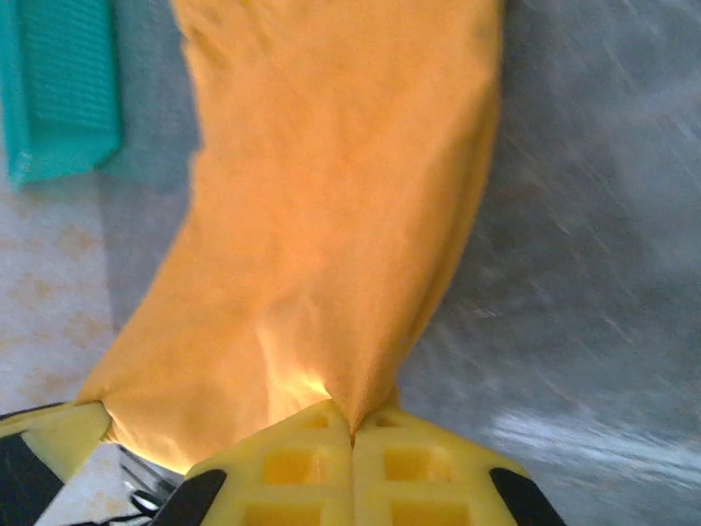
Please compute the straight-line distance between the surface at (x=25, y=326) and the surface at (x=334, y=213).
They're about 0.629 m apart.
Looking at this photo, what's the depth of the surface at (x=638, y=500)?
The surface at (x=638, y=500) sits about 0.136 m away.
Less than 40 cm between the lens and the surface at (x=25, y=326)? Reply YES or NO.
NO
